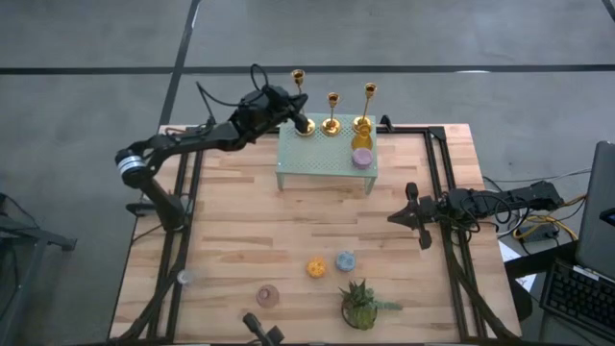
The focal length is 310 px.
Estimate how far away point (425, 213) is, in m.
0.814
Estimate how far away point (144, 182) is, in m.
0.710
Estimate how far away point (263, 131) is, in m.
0.836
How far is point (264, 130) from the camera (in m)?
0.836
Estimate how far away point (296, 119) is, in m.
0.829
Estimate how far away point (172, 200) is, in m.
0.915
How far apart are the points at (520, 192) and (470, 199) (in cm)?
19.5
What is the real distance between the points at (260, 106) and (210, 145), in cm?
16.2
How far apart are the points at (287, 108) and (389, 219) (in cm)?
43.2
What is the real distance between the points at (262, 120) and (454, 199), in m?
0.533
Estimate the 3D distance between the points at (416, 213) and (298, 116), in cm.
43.7
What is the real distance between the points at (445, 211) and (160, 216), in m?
0.853
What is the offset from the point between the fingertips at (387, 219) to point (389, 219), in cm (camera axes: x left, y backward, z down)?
-0.4, 0.7, -0.1
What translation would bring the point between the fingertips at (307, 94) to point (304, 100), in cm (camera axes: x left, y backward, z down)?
0.8, 1.1, 2.0
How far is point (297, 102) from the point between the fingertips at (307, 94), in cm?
5.4
